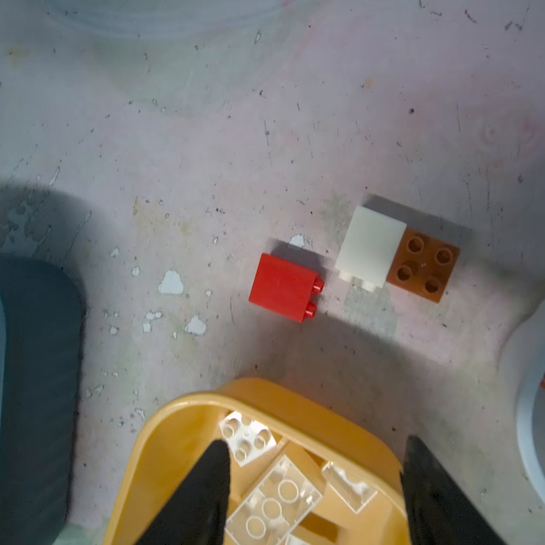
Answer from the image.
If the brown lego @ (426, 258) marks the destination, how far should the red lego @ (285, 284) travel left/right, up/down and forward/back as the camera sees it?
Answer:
82 millimeters right, 15 millimeters up, 22 millimeters back
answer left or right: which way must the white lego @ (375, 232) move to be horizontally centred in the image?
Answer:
Left
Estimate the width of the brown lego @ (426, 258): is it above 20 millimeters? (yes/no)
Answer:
Yes
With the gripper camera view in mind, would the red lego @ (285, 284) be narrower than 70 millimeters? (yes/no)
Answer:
Yes
